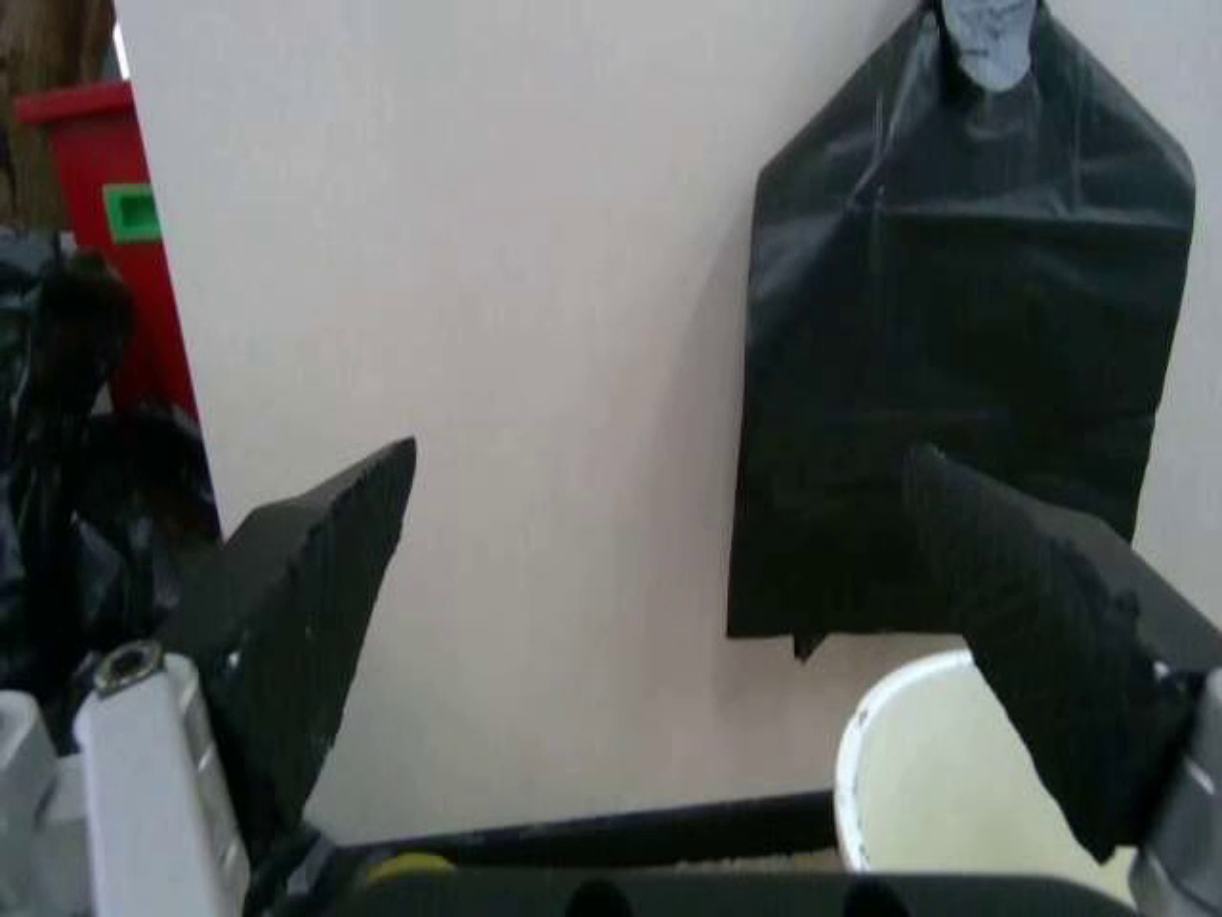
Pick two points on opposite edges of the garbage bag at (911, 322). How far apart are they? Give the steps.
Real size ≈ 29.5 cm
Endpoints: (749, 312), (1172, 340)
Size in the image = sqrt((1172 - 749)^2 + (340 - 312)^2) = 424 px
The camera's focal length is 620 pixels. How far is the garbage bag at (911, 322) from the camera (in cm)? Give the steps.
Depth = focal length * real size / size in the image = 620 * 29.5 / 424 = 43.1 cm
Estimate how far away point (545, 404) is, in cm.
50.8
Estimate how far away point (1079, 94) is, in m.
0.415
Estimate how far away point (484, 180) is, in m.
0.467
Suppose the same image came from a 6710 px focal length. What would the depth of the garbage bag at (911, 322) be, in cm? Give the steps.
Depth = focal length * real size / size in the image = 6710 * 29.5 / 424 = 466.9 cm
